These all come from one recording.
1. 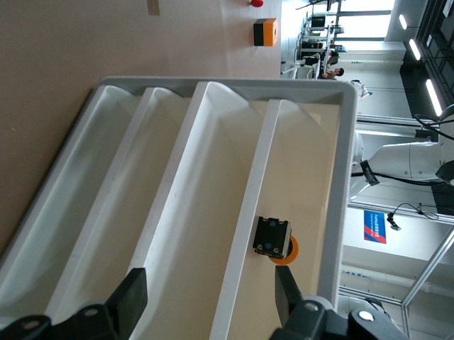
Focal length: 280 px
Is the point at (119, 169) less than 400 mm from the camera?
yes
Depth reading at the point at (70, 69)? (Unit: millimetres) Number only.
291
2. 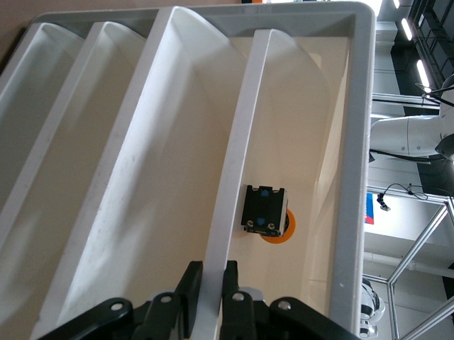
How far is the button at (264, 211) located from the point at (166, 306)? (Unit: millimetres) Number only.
141
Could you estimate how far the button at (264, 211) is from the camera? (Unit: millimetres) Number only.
238
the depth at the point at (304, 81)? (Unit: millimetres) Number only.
223
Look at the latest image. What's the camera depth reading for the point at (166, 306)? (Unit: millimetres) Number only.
110
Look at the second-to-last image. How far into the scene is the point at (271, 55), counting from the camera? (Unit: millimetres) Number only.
1200
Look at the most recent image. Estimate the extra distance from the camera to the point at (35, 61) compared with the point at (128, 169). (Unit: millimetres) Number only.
70
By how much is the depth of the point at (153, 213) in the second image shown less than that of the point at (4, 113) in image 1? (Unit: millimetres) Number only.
41
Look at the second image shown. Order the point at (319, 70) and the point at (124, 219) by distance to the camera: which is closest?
point at (124, 219)
